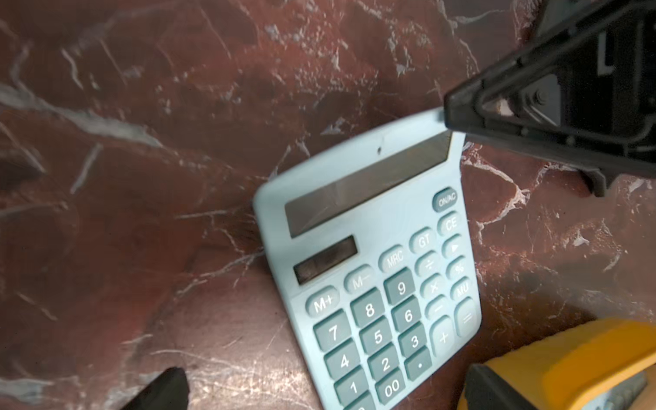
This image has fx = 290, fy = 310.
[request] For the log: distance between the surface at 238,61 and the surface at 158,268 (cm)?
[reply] Estimated: 10.0 centimetres.
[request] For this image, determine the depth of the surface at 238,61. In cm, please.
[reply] About 14.7 centimetres.
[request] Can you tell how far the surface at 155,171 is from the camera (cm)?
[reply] The depth is 13.2 centimetres.
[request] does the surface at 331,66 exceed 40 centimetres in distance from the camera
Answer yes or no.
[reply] No
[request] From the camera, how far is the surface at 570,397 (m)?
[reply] 0.154 metres or so.
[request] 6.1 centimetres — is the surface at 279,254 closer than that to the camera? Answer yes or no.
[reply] No
